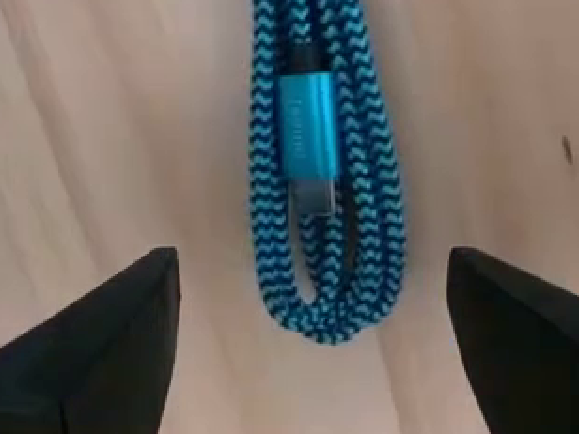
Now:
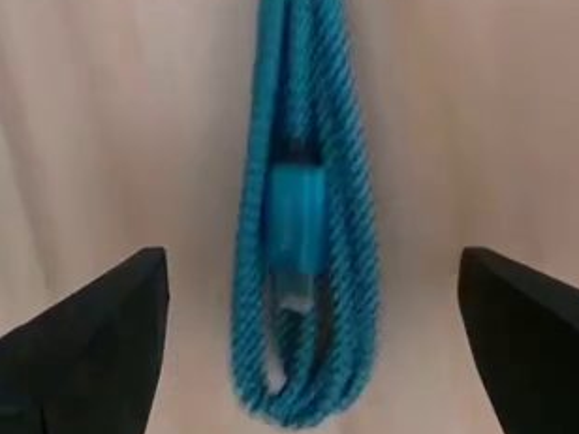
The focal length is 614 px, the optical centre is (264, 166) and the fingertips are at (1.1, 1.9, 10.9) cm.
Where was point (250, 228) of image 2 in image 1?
[263, 147]
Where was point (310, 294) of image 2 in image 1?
[332, 200]
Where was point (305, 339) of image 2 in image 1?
[334, 248]
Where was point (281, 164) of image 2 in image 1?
[286, 73]
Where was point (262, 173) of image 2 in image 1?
[269, 86]
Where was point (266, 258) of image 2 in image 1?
[283, 172]
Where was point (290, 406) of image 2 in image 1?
[323, 319]
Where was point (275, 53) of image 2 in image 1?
out of view
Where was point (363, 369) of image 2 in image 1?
[393, 280]
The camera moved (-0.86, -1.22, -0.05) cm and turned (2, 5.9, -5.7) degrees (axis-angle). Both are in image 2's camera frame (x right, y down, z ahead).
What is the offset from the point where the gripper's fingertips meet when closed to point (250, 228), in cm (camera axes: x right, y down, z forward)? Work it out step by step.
Match in image 1: (263, 147)
Lens distortion: small
Without the rotation = (263, 147) rotated by (-2, -5.9, 5.7) degrees = (200, 165)
Parallax in y = 165 − 228 = -63 px
Pixels from centre = 165 − 166 = -1 px
Depth = (focal length × move down − pixels from centre × move ahead) / parallax = (614 × (-1.22) − (-1) × (-0.05)) / (-63) = (-749.08 − 0.05) / (-63) = -749.13 / (-63) = 11.9 cm
Right of the camera = (x − centre x) × depth / focal length = (250 − 264) × 11.9 / 614 = -0.3 cm
Down from the camera = (y − centre y) × depth / focal length = (228 − 166) × 11.9 / 614 = 1.2 cm
Offset = (right, down, depth) − fingertips = (-0.3, 1.2, 11.9) − (1.1, 1.9, 10.9) = (-1.4, -0.7, 1.0) cm
Is that point where the fingertips would close? maybe
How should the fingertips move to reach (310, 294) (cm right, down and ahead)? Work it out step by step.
Match in image 1: (332, 200)
Lens distortion: small
Without the rotation = (332, 200) rotated by (-2, -5.9, 5.7) degrees = (264, 225)
Parallax in y = 225 − 294 = -69 px
Pixels from centre = 225 − 166 = 59 px
Depth = (focal length × move down − pixels from centre × move ahead) / parallax = (614 × (-1.22) − 59 × (-0.05)) / (-69) = (-749.08 − (-2.95)) / (-69) = -746.13 / (-69) = 10.8 cm
Right of the camera = (x − centre x) × depth / focal length = (310 − 264) × 10.8 / 614 = 0.8 cm
Down from the camera = (y − centre y) × depth / focal length = (294 − 166) × 10.8 / 614 = 2.3 cm
Offset = (right, down, depth) − fingertips = (0.8, 2.3, 10.8) − (1.1, 1.9, 10.9) = (-0.3, 0.4, -0.1) cm
Is that point where the fingertips would close? yes
